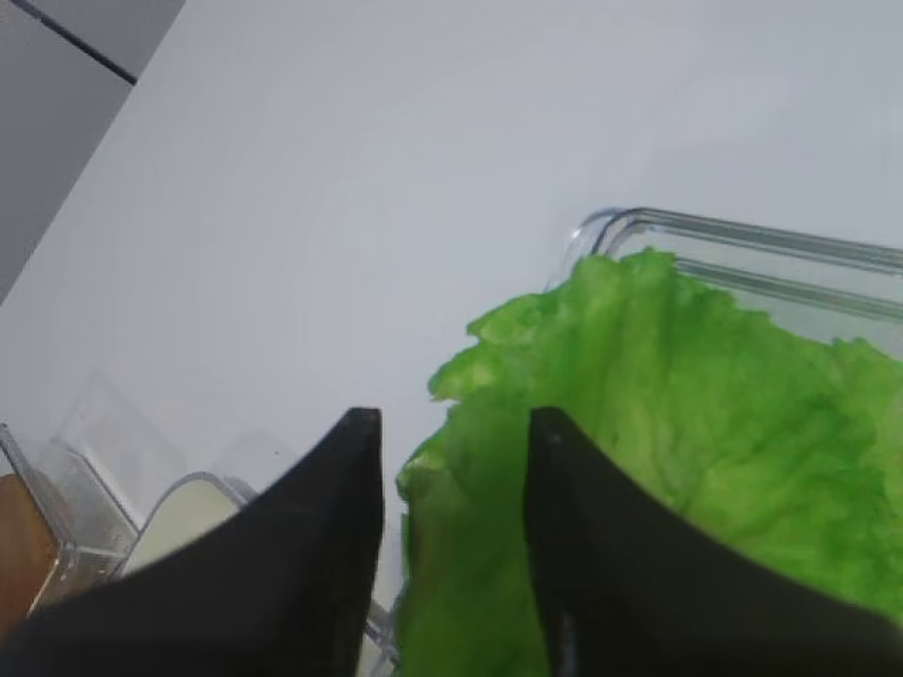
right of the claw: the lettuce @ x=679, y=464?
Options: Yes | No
Yes
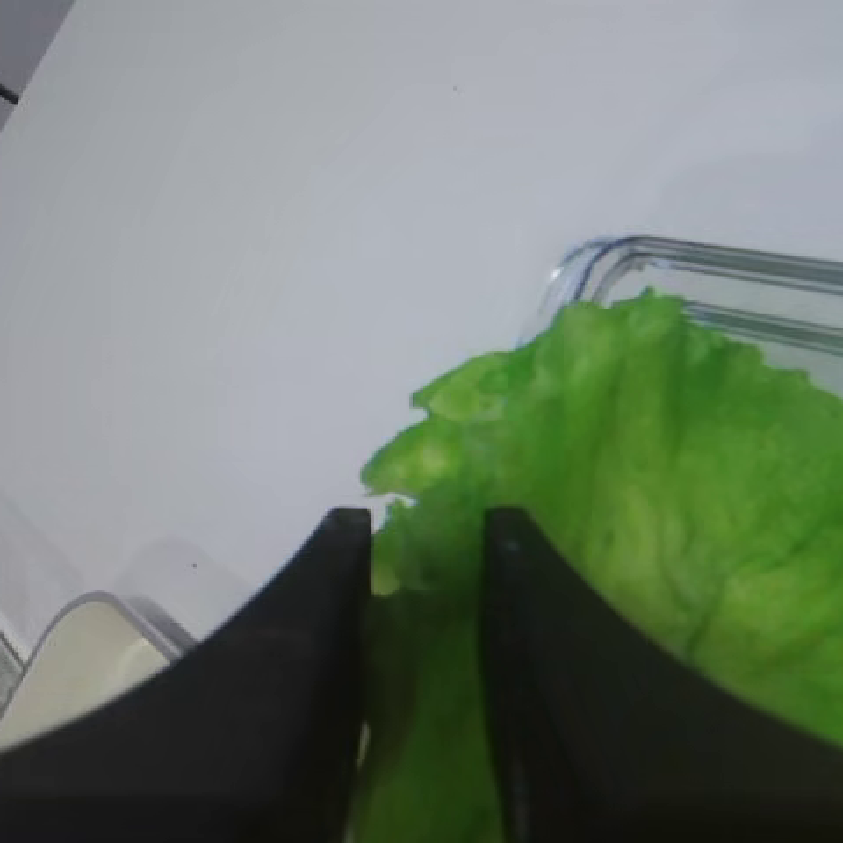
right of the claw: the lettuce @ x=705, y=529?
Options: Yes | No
Yes
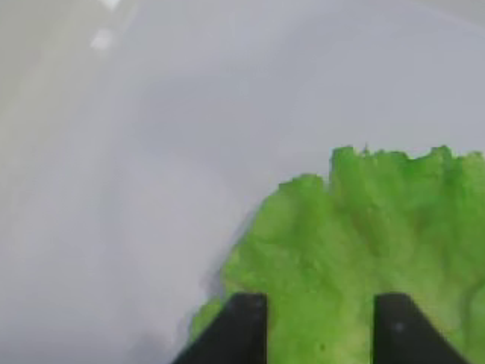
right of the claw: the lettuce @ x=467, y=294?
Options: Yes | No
Yes
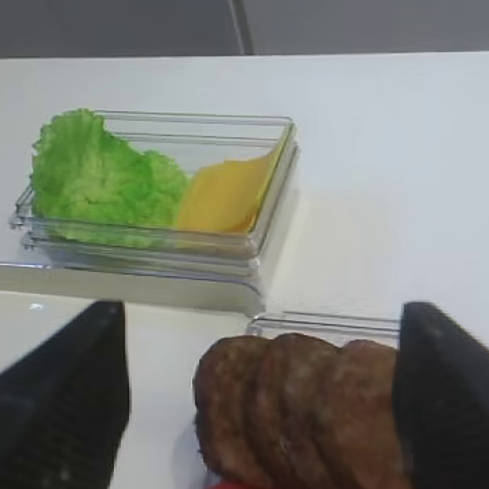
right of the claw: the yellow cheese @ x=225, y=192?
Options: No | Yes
No
